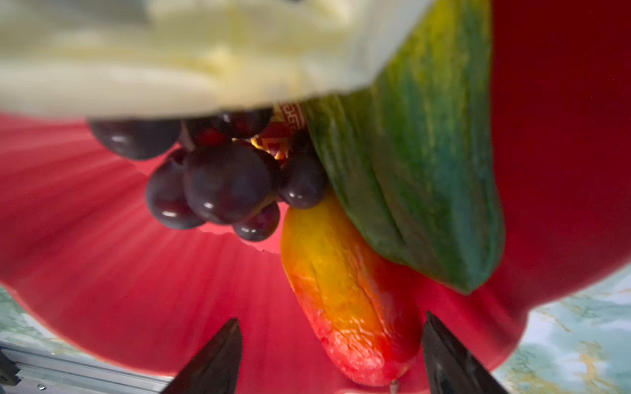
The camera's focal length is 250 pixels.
Of the pair the spot at (x=48, y=355) and the spot at (x=65, y=218), the one farther out is the spot at (x=48, y=355).
From where the picture was taken, the spot at (x=68, y=295) is about 5.2 in away.
From the viewpoint of this photo, the spot at (x=333, y=129) is 2.4 in away.
From the viewpoint of this photo, the spot at (x=189, y=337) is 5.6 in away.
In terms of distance to the camera, between the spot at (x=483, y=349) and the spot at (x=141, y=174) the larger belongs to the spot at (x=141, y=174).
The spot at (x=483, y=349) lies at a distance from the spot at (x=48, y=355) of about 16.4 in.
